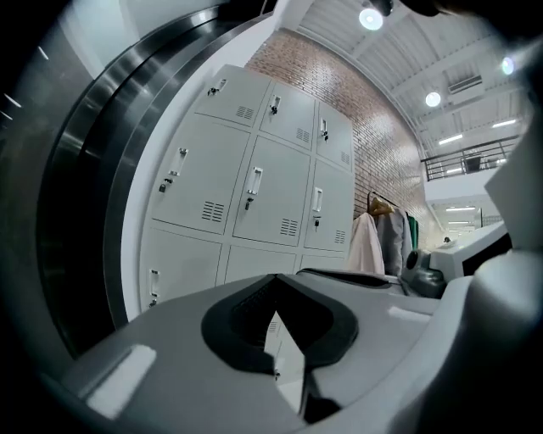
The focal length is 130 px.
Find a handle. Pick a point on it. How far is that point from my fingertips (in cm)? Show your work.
Where the fingertips would meet: at (280, 273), depth ≈ 11.0 cm
Handle: at (255, 178), depth ≈ 46.4 cm
Ahead = object depth - fingertip depth = 46.4 - 11.0 = 35.4 cm
Right of the fingertips ≈ -6.8 cm
Down from the fingertips ≈ -19.1 cm
Total distance = sqrt(ahead^2 + right^2 + down^2) = sqrt(35.4^2 + (-6.8)^2 + (-19.1)^2) = 40.8 cm
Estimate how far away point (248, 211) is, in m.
0.448
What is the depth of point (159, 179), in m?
0.352
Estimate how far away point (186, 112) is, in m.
0.382
